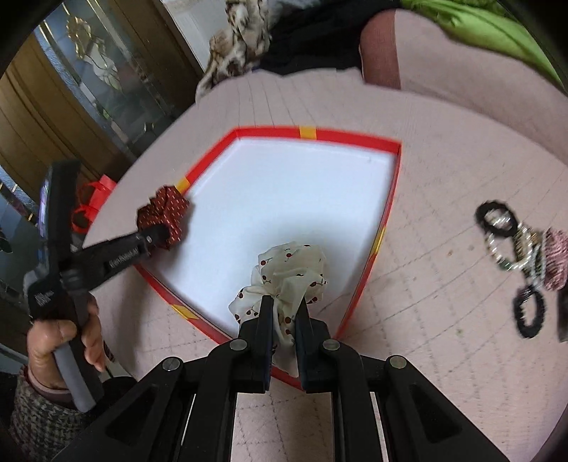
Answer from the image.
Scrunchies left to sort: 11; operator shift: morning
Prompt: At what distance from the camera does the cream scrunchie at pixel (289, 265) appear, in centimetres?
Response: 11.9 cm

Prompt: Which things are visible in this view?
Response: There are several scrunchies and hair ties, a white container with a coloured rim, black gripper parts and a person's hand.

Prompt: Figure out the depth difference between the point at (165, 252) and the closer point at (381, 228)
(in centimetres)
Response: 8.5 cm

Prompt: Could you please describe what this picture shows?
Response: Black gripper jaws are positioned at a pale dotted scrunchie over a white container with a red and yellow rim, while a person's hand holds another black device on the left.

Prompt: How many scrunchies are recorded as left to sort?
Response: There are 11 scrunchies left to sort.

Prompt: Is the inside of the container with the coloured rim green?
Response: No, it is white.

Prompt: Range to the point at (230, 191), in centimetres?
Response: 27.0 cm

